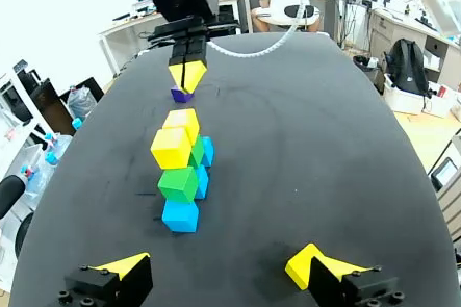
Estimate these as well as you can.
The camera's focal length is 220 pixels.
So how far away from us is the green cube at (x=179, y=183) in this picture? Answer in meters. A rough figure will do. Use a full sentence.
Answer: Measured from the camera, the green cube at (x=179, y=183) is 0.21 meters away.
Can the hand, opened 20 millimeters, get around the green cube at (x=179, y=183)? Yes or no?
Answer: no
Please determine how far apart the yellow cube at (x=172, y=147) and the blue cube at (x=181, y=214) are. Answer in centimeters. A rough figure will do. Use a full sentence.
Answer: The 3D distance between the yellow cube at (x=172, y=147) and the blue cube at (x=181, y=214) comes to 7 centimeters.
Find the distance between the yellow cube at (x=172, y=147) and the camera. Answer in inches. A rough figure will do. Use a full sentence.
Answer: The camera is separated from the yellow cube at (x=172, y=147) by 8 inches.
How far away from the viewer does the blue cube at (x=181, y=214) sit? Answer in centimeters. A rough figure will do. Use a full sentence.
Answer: In camera coordinates, the blue cube at (x=181, y=214) has a depth of 22 centimeters.
